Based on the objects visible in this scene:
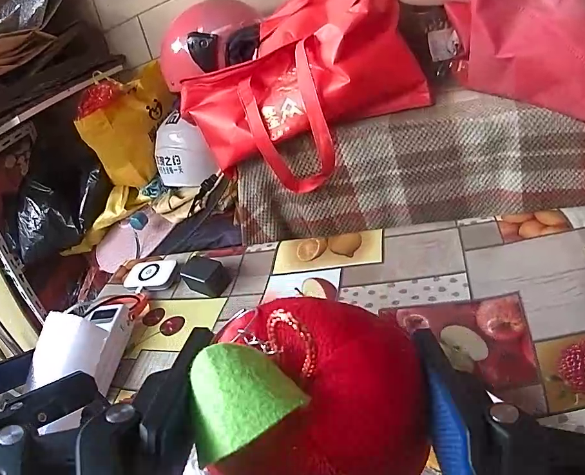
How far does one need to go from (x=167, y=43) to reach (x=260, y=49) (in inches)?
8.87

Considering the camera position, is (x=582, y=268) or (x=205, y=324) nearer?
(x=582, y=268)

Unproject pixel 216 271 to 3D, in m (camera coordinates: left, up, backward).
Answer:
(0.107, -0.047, -0.547)

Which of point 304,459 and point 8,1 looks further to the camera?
point 8,1

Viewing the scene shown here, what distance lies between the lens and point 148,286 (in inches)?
23.50

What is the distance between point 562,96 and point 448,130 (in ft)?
0.591

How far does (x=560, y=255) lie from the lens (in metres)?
0.393

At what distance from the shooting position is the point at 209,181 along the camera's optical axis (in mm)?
826

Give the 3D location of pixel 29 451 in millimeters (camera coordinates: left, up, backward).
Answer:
(54, -44, -59)

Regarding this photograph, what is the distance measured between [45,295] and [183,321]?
77.9cm

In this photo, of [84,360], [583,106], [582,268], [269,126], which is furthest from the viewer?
[269,126]

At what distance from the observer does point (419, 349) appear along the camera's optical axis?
0.100m

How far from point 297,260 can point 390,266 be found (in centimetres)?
13.6

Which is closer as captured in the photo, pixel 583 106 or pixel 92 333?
pixel 92 333

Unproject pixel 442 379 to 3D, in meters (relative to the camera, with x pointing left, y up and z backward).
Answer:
(-0.035, -0.034, -0.086)

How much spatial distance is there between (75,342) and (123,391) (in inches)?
12.00

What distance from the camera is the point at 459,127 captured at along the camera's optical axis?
1.722ft

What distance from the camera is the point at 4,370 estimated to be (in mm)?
185

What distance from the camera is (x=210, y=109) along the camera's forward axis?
63.8 centimetres

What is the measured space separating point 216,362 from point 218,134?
597 millimetres

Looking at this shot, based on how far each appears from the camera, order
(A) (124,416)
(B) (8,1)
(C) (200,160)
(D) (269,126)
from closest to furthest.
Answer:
(A) (124,416) < (D) (269,126) < (C) (200,160) < (B) (8,1)

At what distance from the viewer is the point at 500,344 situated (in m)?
0.343

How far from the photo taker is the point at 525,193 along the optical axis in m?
0.525
